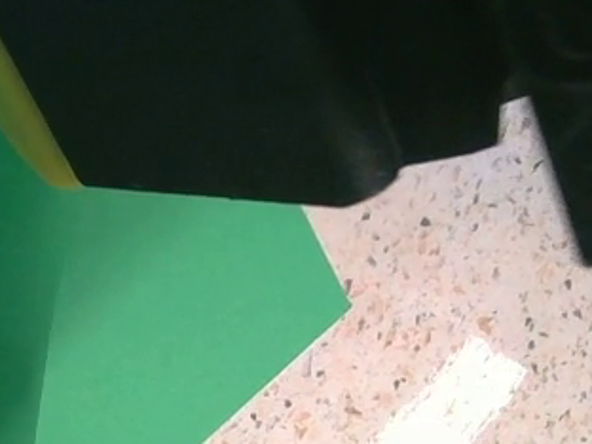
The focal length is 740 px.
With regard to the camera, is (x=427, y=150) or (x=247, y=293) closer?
(x=427, y=150)

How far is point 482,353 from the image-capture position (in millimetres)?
189

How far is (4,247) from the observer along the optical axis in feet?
0.388

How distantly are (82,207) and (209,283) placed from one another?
2.9 centimetres

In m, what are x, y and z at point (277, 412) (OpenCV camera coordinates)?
(-0.004, 0.040, 0.153)

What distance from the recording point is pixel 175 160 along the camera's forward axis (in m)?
0.079

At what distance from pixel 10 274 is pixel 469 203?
0.109 metres

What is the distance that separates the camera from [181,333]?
0.139 meters

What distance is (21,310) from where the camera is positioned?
4.75 inches

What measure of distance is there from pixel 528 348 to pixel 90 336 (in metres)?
0.122

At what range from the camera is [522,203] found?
193 millimetres

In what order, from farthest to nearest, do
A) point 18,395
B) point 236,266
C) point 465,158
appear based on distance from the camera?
1. point 465,158
2. point 236,266
3. point 18,395

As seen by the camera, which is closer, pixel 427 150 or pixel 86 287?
pixel 427 150

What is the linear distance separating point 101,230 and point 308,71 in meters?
0.070

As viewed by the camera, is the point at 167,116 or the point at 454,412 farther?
the point at 454,412

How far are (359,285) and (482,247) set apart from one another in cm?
4.0

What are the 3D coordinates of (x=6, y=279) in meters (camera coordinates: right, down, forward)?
(-0.048, 0.010, 0.119)

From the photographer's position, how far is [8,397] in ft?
0.395

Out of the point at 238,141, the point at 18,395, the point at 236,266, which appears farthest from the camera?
the point at 236,266

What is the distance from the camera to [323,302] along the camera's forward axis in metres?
0.158

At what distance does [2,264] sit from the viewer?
11.8 cm

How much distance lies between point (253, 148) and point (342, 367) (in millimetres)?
97

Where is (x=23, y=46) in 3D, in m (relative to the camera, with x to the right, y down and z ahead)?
(-0.029, -0.019, 0.078)
